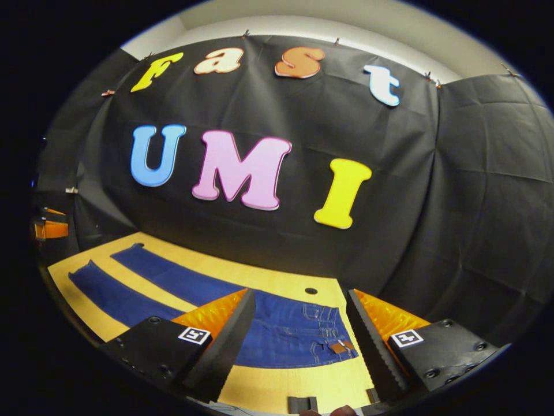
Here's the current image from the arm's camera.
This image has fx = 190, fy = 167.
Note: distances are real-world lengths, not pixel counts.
> I want to know how far the point at [261, 237] is from the point at [365, 268].
489 millimetres.
> Does this frame include the black cloth wall? Reply YES or NO.
YES.
